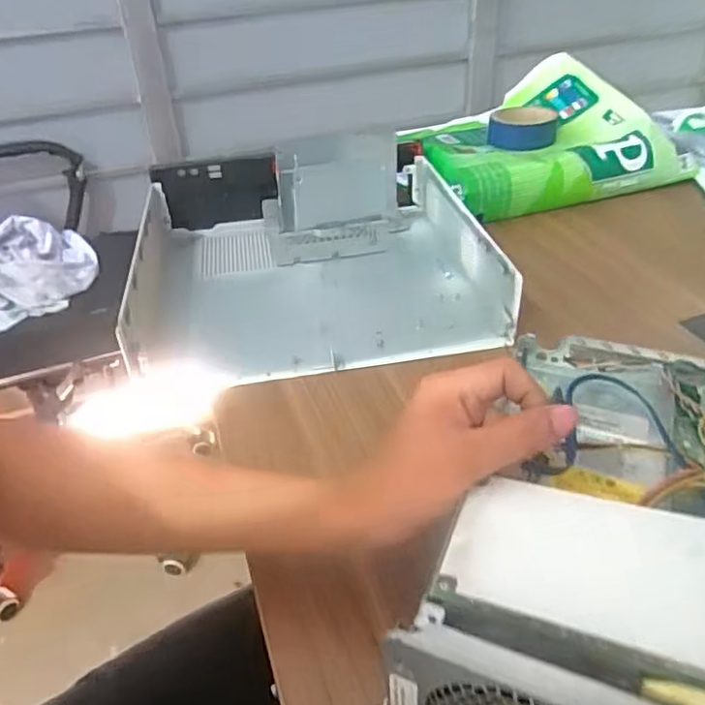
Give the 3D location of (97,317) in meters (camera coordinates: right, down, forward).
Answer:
(-0.428, -0.059, 1.051)

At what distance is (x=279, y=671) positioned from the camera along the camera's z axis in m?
0.334

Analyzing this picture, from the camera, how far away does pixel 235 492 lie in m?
0.340

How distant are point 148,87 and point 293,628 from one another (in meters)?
1.133

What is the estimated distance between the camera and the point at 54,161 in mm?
1178

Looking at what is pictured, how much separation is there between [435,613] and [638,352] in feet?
0.970

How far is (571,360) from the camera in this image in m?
0.504

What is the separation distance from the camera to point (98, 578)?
3.810ft

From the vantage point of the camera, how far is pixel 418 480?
31.8cm

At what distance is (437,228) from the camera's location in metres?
0.754

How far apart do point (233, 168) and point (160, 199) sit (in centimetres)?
9.2

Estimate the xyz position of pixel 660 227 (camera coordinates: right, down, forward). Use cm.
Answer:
(36.6, -14.9, 74.3)

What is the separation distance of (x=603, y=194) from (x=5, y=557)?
3.723 feet

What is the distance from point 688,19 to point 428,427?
1.786 meters

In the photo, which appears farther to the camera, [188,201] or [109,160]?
[109,160]

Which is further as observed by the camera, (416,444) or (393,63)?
(393,63)

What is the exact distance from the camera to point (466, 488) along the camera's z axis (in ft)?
1.026

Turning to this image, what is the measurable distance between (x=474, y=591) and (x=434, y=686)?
0.141 ft

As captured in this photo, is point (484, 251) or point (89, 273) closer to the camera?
point (484, 251)

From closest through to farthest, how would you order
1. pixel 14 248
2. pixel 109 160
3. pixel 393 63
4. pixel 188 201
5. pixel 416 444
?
pixel 416 444
pixel 188 201
pixel 14 248
pixel 109 160
pixel 393 63

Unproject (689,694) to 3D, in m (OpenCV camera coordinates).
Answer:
(0.127, 0.129, 0.236)

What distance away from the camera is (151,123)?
1231mm

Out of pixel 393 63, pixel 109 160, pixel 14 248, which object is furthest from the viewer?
pixel 393 63
